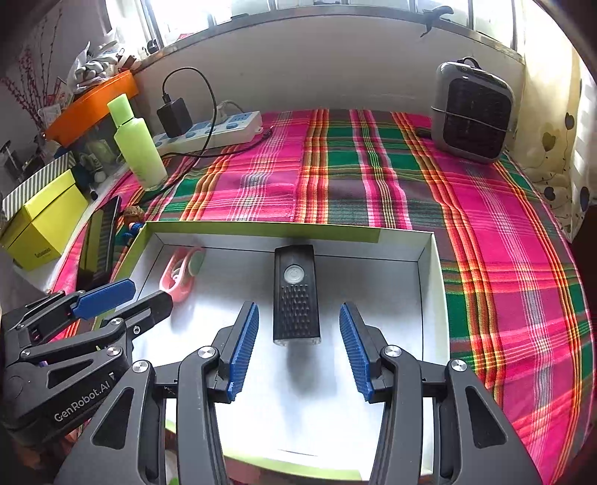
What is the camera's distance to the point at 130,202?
0.917ft

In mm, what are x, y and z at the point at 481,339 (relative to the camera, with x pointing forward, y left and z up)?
(115, -132, -64)

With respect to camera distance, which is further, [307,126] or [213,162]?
[307,126]

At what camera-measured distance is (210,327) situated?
0.153 m

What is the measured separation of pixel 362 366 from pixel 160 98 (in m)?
0.660

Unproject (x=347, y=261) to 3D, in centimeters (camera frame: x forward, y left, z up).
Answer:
(16.8, -3.8, -0.8)

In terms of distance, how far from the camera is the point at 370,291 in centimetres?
15.2

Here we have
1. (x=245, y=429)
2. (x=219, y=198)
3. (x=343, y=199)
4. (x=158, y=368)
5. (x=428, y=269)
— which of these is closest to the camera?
(x=158, y=368)

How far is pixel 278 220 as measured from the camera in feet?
0.673

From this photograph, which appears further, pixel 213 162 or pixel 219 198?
pixel 213 162

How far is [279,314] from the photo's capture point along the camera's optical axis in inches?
5.15

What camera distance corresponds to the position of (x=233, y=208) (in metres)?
0.224

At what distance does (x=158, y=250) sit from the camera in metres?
0.201

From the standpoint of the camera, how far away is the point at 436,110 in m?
0.212

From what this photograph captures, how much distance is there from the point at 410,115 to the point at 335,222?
309 millimetres

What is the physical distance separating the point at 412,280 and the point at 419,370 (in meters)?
0.099

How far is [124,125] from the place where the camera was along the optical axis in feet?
0.667

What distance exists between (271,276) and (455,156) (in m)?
0.289

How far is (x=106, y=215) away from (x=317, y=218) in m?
0.306

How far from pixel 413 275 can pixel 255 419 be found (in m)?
0.147

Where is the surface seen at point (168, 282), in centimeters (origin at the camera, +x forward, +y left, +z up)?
(16.4, 10.4, -2.6)

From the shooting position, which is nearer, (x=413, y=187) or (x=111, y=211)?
(x=413, y=187)

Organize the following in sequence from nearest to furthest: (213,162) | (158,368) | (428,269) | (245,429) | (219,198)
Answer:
(158,368), (245,429), (428,269), (219,198), (213,162)
